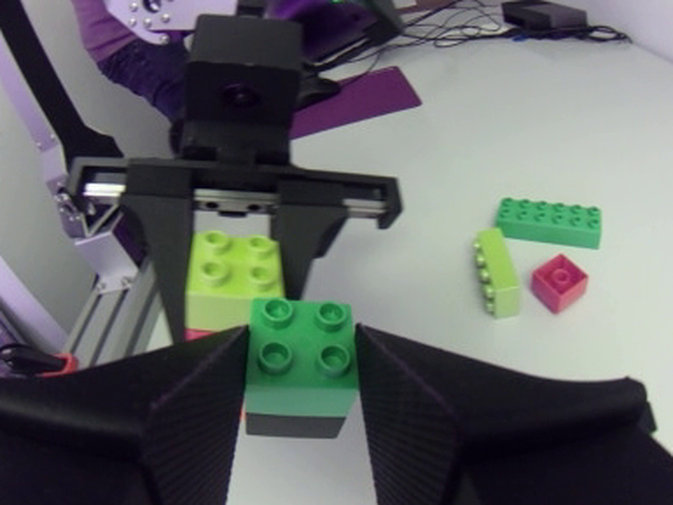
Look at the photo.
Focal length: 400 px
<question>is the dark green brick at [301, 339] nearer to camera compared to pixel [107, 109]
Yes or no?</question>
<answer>Yes.</answer>
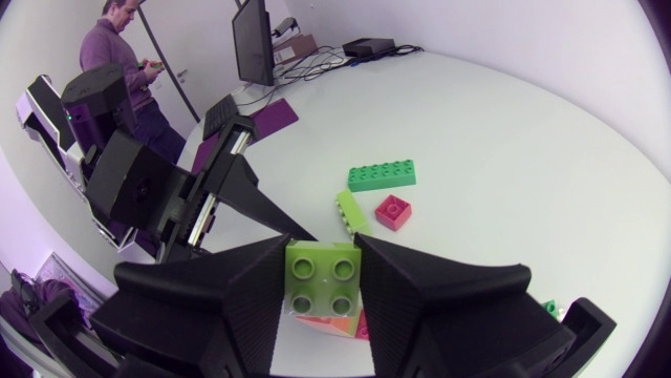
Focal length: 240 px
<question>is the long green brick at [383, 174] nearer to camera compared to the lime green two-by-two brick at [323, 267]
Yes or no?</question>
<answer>No.</answer>
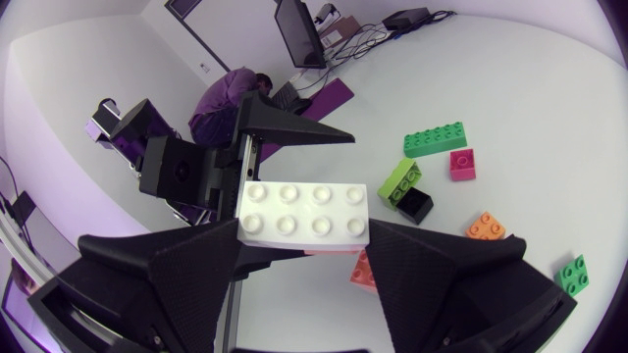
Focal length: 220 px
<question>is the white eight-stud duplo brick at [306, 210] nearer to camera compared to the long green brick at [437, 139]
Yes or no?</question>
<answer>Yes.</answer>
